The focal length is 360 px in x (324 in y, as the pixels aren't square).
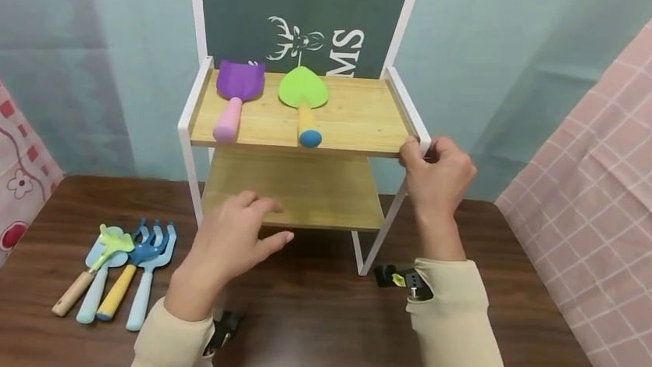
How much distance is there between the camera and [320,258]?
2.332 feet

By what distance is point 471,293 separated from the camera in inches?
15.62

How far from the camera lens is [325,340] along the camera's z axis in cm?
58.6

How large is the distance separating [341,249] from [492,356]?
1.196ft

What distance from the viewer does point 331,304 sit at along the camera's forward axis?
63.6 centimetres

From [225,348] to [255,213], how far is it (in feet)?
1.067

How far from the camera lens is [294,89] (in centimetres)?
50.9

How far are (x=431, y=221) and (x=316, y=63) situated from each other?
35.0 centimetres

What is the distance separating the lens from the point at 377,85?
1.898 ft

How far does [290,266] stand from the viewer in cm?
69.1

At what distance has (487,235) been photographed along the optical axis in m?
0.822

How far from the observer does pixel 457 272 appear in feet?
1.318

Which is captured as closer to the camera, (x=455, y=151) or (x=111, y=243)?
(x=455, y=151)

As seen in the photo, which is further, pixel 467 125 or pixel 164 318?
pixel 467 125

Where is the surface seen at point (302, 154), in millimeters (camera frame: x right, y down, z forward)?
(-44, -60, 669)

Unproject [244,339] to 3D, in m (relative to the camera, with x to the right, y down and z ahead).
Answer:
(-0.130, 0.274, 0.568)

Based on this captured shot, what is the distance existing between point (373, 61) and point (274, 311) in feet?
1.617

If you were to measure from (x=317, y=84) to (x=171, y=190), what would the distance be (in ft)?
1.482

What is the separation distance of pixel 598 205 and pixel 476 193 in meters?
0.249

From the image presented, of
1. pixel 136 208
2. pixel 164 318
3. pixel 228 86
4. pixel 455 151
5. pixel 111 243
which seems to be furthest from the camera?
pixel 136 208

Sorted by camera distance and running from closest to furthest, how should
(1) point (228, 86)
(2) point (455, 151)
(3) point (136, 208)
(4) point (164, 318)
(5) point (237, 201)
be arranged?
1. (4) point (164, 318)
2. (5) point (237, 201)
3. (2) point (455, 151)
4. (1) point (228, 86)
5. (3) point (136, 208)

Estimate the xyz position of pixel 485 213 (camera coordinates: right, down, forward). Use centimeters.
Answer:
(35.1, 7.1, 88.5)
